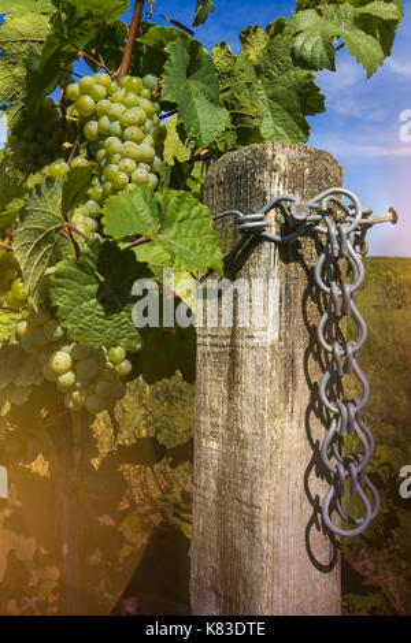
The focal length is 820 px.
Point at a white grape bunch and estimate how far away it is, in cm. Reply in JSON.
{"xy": [118, 133], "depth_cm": 69.4}
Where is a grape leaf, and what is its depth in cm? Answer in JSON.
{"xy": [40, 235], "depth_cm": 62.3}
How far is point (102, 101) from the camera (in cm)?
69.4
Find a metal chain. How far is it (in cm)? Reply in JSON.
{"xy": [333, 338], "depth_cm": 55.5}
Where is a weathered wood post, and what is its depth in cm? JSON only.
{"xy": [265, 413], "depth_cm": 53.7}
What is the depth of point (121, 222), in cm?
56.2
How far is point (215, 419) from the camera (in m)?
0.573
